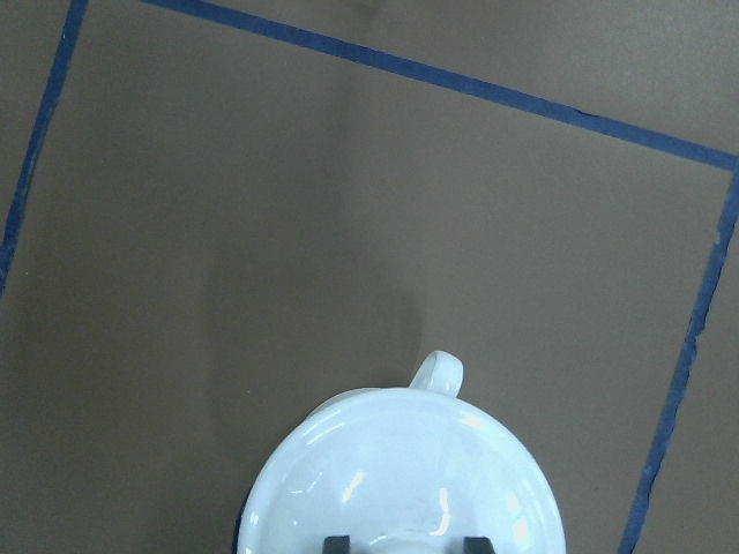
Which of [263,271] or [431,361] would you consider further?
[263,271]

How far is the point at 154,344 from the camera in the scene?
0.316 m

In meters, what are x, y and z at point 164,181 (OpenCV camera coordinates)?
(-0.121, -0.057, 0.315)

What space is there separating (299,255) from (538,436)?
175mm

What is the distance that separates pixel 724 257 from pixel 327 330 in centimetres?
23.5

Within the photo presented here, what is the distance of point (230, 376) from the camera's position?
315 mm

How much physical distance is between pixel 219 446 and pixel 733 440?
301 millimetres

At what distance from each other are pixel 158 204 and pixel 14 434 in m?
0.162

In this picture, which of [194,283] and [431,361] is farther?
[194,283]

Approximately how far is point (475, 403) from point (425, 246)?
9.6 cm

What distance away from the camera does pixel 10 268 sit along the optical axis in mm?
317

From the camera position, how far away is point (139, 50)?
12.42 inches

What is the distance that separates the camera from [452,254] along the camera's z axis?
12.32 inches

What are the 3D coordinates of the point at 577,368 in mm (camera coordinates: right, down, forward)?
(121, 52, 312)

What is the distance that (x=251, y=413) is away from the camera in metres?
0.315

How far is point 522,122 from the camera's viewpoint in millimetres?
312

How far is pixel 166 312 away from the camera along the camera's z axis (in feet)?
1.035

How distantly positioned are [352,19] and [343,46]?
0.057ft

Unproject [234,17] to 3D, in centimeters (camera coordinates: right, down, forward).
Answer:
(-7.9, -15.4, 31.4)

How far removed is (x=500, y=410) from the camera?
31.3cm
